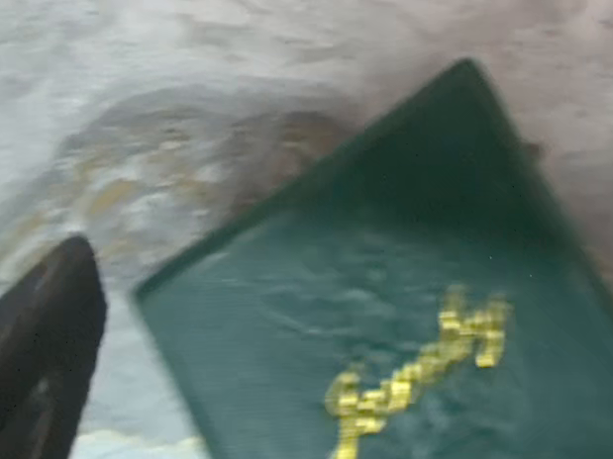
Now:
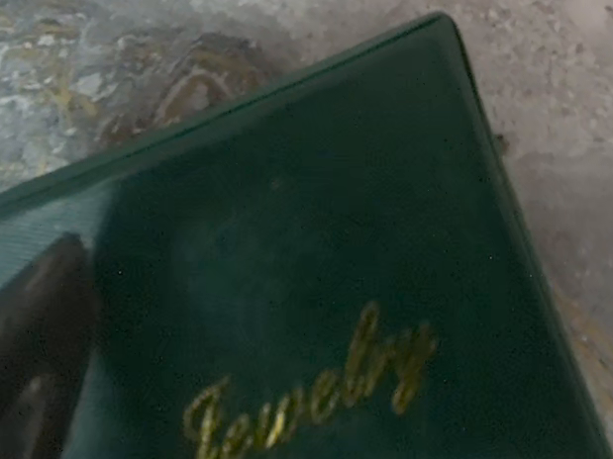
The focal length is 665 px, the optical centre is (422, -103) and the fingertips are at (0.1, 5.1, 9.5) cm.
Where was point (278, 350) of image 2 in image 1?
[388, 337]
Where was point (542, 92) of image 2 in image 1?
[561, 102]
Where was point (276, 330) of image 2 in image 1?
[384, 322]
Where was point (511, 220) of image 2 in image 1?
[550, 214]
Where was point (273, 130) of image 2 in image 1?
[352, 176]
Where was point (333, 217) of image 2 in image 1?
[411, 229]
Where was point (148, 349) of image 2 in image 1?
[292, 354]
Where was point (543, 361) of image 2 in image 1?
[599, 318]
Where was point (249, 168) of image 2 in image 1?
[339, 209]
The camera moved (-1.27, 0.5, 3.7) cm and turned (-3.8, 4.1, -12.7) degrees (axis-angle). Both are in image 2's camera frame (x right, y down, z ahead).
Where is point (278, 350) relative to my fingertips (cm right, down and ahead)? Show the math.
Match in image 1: (388, 337)
Lens distortion: small
Corrected for the turn = (388, 337) rotated by (3.8, -4.1, 12.7) degrees = (254, 258)
Disparity in y = 258 - 350 = -92 px
Pixels from centre = 258 - (-103) = 361 px
Depth = (focal length * move down - pixels from centre * move ahead) / disparity = (665 * 0.5 - 361 * 3.7) / (-92) = (332.5 - 1335.7) / (-92) = -1003.2 / (-92) = 10.9 cm
Right of the camera ~ -2.4 cm
Down from the camera ~ 6.9 cm
Offset = (right, down, depth) - fingertips = (-2.4, 6.9, 10.9) - (0.1, 5.1, 9.5) = (-2.5, 1.8, 1.4) cm
If I closed now, would that point be between the fingertips? no
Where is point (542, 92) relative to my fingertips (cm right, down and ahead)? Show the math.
Match in image 1: (561, 102)
Lens distortion: small
Corrected for the turn = (561, 102) rotated by (3.8, -4.1, 12.7) degrees = (468, 73)
Disparity in x = 468 - 542 = -74 px
Pixels from centre = 468 - 422 = 46 px
Depth = (focal length * move right - pixels from centre * move ahead) / disparity = (665 * (-1.27) - 46 * 3.7) / (-74) = (-844.55 - 170.2) / (-74) = -1014.75 / (-74) = 13.7 cm
Right of the camera ~ 2.5 cm
Down from the camera ~ 3.8 cm
Offset = (right, down, depth) - fingertips = (2.5, 3.8, 13.7) - (0.1, 5.1, 9.5) = (2.4, -1.3, 4.2) cm
If I closed now, would that point be between the fingertips? no
